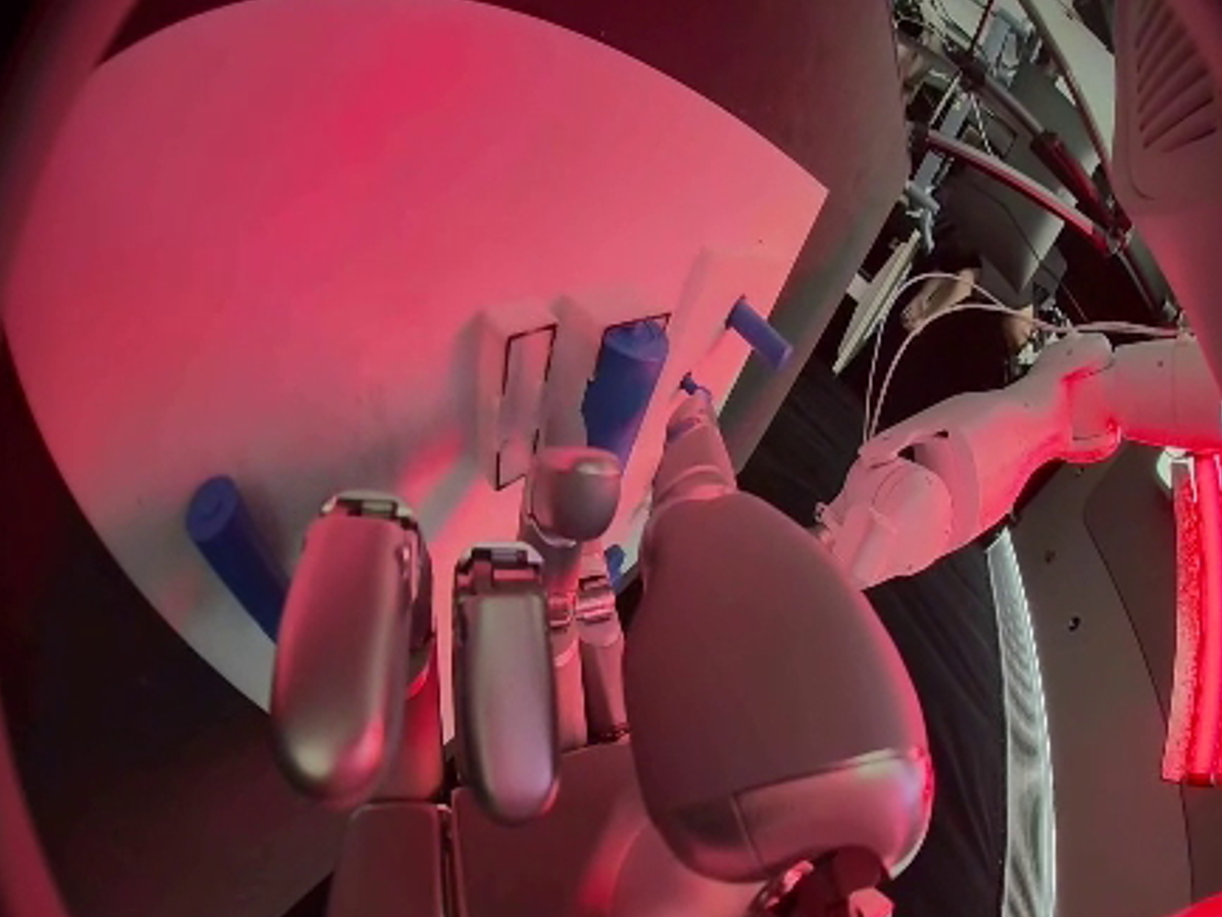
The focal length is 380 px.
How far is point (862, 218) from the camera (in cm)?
37.8
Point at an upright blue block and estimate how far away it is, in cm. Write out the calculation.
Location: (625, 387)
Opposite edges: (593, 375), (652, 394)
Size in pixels = √((652 - 593)² + (394 - 375)²) = 62 px
Real size ≈ 2.3 cm
Depth = focal length × real size / size in pixels = 380 × 2.3 / 62 = 14.1 cm
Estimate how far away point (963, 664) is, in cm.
127.7
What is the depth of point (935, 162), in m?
0.784
